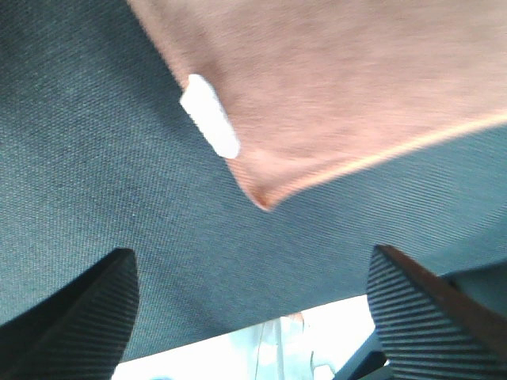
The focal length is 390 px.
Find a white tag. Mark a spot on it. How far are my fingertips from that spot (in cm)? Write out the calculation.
Where the fingertips would meet: pixel (251, 275), depth ≈ 12.1 cm
White tag: pixel (200, 100), depth ≈ 18.2 cm
Forward = object depth - fingertip depth = 18.2 - 12.1 = 6.1 cm
Right of the fingertips ≈ -2.4 cm
Down from the fingertips ≈ -6.5 cm
Straight-line distance = √(forward² + right² + down²) = √(6.1² + (-2.4)² + (-6.5)²) = 9.2 cm
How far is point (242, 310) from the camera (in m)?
0.270
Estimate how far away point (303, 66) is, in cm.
17.4
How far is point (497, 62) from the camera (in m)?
0.174
